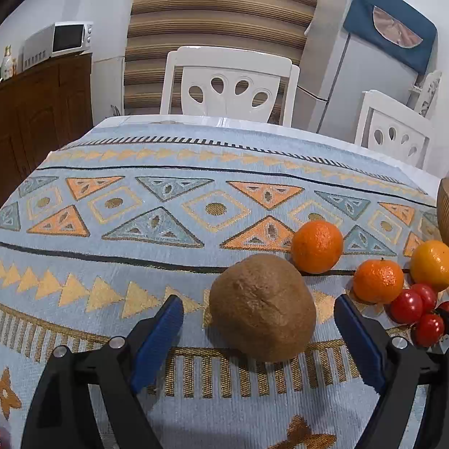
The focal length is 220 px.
Q: closer to camera: the patterned cloth or the mandarin at (x=377, y=281)?
A: the mandarin
Q: Any idea how wide the large round orange at (x=317, y=244) is? Round it.
A: 4 cm
Q: If I drew a straight line from the mandarin at (x=377, y=281) to the patterned cloth at (x=128, y=217), how long would it be? Round it.
A: 21 cm
